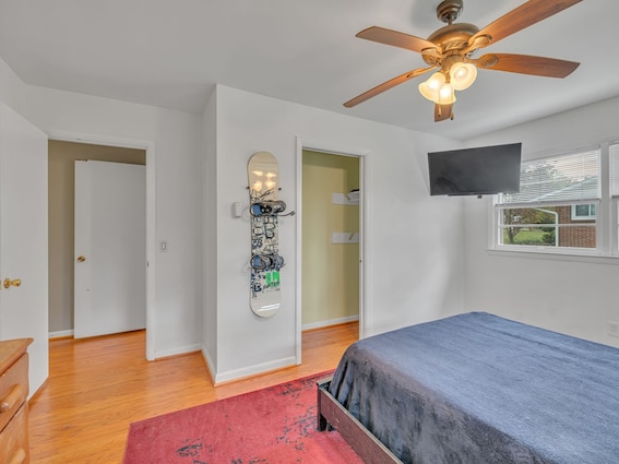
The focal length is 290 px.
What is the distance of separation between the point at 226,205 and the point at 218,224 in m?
0.16

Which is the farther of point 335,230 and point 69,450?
point 335,230

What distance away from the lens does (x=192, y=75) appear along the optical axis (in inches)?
90.2

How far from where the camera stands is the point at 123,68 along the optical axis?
220 centimetres

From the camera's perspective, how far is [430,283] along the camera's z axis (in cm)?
357

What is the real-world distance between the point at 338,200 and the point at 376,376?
273 centimetres

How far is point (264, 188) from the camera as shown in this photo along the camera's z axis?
8.40 feet

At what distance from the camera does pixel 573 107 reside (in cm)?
275

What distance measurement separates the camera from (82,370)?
270 cm

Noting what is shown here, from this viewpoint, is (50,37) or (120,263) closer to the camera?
(50,37)

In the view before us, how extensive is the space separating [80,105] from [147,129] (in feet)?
1.69

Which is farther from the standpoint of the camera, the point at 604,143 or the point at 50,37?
the point at 604,143

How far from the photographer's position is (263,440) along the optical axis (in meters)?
1.77

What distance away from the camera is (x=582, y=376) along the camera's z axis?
1.33 m

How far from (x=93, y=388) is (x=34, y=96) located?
7.87ft

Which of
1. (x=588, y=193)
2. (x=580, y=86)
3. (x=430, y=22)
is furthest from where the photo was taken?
(x=588, y=193)

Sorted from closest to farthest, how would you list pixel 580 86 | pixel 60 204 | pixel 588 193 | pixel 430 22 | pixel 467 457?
1. pixel 467 457
2. pixel 430 22
3. pixel 580 86
4. pixel 588 193
5. pixel 60 204

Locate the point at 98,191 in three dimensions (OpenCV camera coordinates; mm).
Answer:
(-2414, -466, 3493)

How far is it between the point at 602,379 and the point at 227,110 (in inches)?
113

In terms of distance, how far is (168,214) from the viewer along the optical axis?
300 cm

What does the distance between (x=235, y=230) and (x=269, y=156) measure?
0.71m

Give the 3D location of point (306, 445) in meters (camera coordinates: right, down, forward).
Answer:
(-0.01, 1.25, 1.71)

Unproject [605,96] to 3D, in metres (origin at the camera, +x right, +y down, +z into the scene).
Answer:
(2.62, -1.20, 2.48)
